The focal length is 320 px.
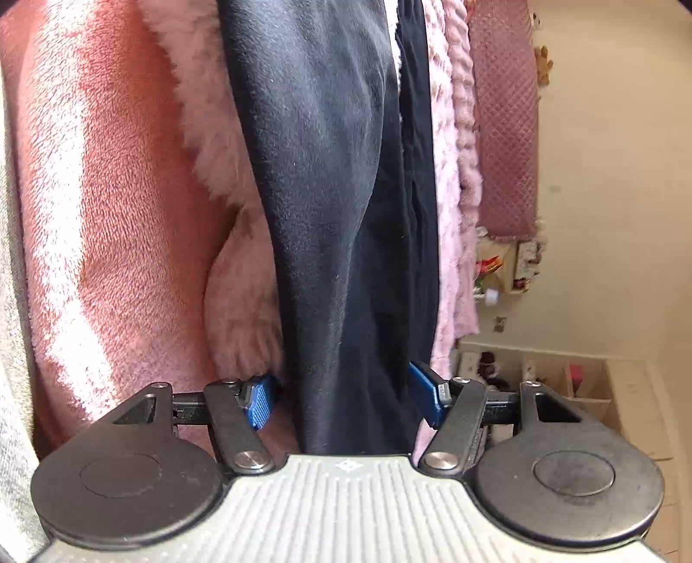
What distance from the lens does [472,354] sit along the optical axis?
2933 millimetres

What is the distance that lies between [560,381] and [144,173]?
3.514 m

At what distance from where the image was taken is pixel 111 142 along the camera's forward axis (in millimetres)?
73

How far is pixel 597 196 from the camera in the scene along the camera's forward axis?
1.833 metres

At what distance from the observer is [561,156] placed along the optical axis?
1.829m

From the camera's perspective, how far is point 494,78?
1.527 meters

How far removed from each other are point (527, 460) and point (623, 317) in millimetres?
3244

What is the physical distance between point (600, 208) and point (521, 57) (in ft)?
4.173

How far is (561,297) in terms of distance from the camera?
233.6 centimetres

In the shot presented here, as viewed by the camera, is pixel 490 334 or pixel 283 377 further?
pixel 490 334

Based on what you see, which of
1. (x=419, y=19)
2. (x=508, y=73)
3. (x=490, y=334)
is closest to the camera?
(x=419, y=19)

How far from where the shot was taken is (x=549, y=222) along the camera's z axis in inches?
82.78

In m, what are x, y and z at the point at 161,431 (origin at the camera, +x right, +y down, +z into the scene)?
(-0.045, 0.034, 0.065)

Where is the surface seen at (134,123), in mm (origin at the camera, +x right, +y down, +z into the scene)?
(-68, -54, 78)

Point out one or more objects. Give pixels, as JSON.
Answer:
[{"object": "black pants", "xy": [329, 216]}]

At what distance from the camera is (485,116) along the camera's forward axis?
5.476ft

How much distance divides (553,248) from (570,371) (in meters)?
1.268

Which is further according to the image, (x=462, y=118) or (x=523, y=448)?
(x=462, y=118)
